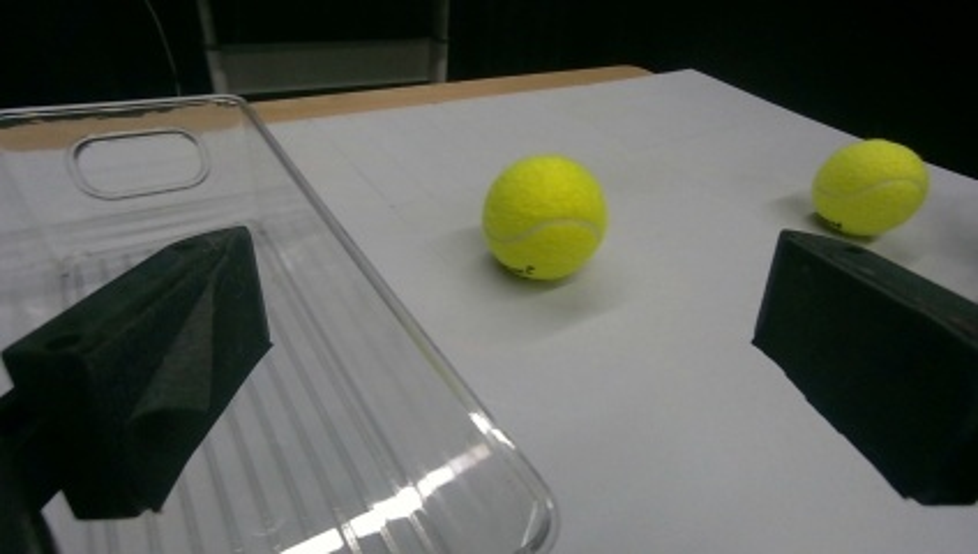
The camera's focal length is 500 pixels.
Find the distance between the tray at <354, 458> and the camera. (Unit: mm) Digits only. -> 184
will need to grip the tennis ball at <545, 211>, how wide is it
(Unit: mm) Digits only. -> 63
